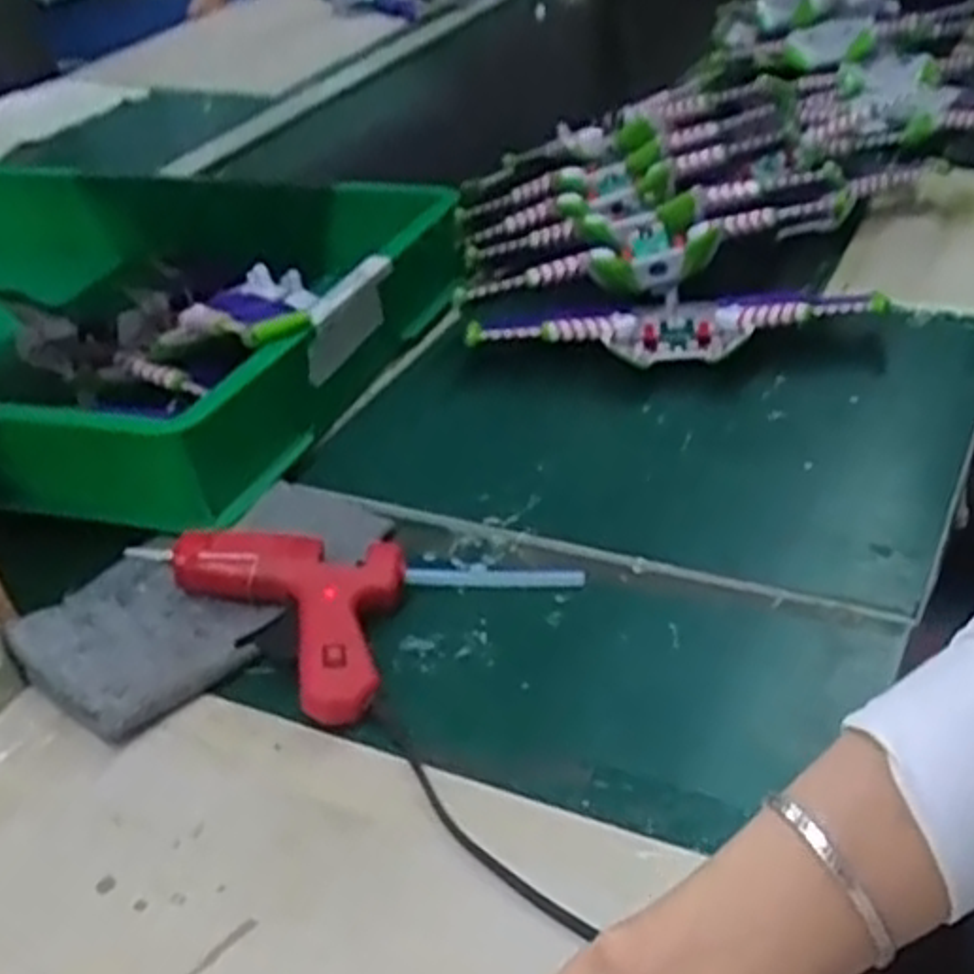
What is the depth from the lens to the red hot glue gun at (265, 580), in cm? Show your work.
Opposite edges: (127, 556), (403, 556)
Actual size parallel to the image plane: about 13.9 cm
Size in pixels = 403 - 127 = 276 px
Focal length: about 1130 px
Distance from the camera = focal length * actual size / size in pixels = 1130 * 13.9 / 276 = 56.9 cm
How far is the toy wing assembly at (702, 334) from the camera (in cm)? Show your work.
Opposite edges: (466, 345), (891, 307)
Actual size parallel to the image plane: about 29.8 cm
Size in pixels = sqrt((891 - 466)^2 + (345 - 307)^2) = 427 px
Distance from the camera = focal length * actual size / size in pixels = 1130 * 29.8 / 427 = 78.9 cm
